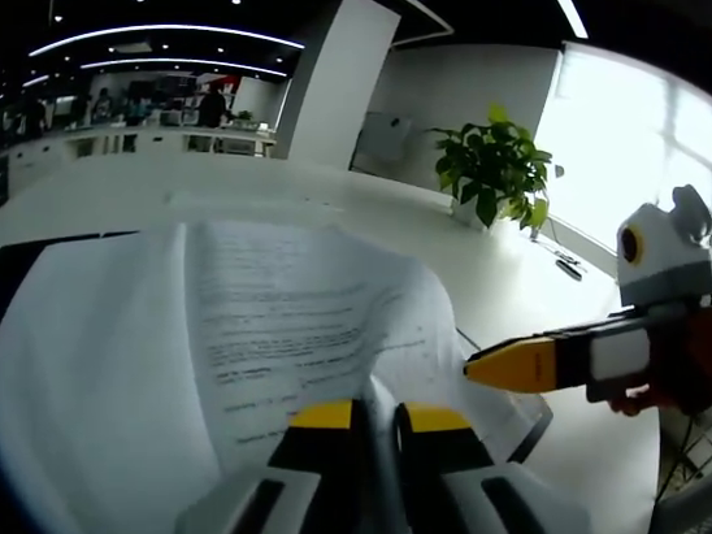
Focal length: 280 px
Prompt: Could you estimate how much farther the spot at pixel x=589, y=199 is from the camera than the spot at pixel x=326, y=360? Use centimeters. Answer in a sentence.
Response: In this image, the spot at pixel x=589, y=199 is behind the spot at pixel x=326, y=360 by roughly 141.4 cm.

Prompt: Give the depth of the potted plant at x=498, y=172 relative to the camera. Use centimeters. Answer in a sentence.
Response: From the viewpoint of this photo, the potted plant at x=498, y=172 is 59.9 cm away.

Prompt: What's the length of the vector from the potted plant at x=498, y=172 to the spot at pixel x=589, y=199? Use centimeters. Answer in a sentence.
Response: The spot at pixel x=589, y=199 lies at a distance from the potted plant at x=498, y=172 of about 180.4 cm.

